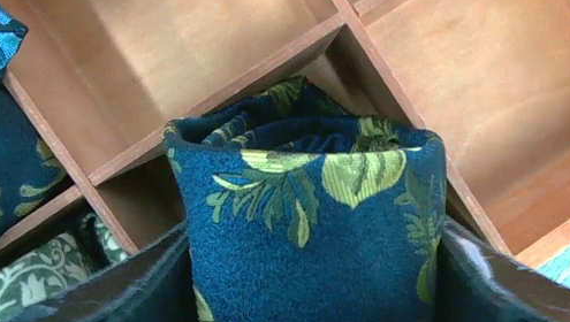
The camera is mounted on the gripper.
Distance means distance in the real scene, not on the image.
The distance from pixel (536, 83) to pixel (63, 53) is 16.9 centimeters.
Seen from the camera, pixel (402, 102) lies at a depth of 13.1 centimeters.
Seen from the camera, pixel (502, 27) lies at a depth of 17.5 centimeters.
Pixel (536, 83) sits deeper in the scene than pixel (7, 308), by 6.5 centimeters.
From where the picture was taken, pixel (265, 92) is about 14.2 centimeters away.
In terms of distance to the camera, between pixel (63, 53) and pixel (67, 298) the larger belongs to pixel (63, 53).
